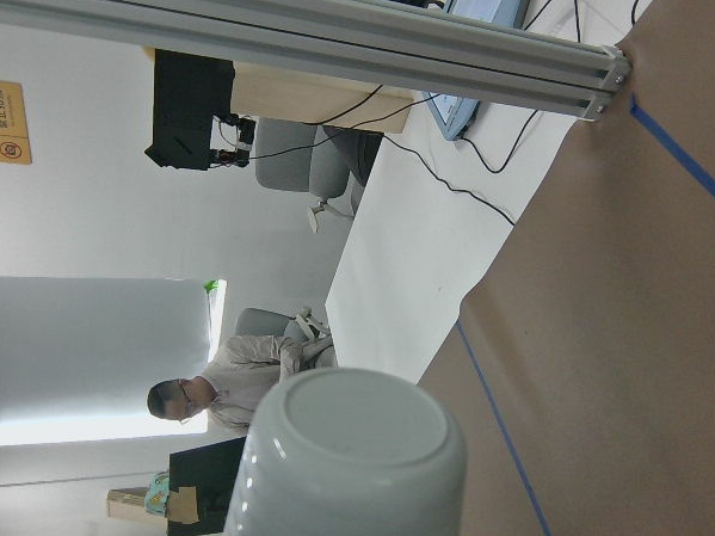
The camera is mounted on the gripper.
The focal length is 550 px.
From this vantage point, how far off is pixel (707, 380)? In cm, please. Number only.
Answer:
45.0
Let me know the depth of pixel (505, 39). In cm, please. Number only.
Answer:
47.6
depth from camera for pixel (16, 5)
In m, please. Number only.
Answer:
0.372
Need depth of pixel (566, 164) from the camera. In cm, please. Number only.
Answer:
61.3
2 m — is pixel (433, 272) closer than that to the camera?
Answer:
Yes
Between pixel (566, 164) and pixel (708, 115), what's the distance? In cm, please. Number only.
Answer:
16.9
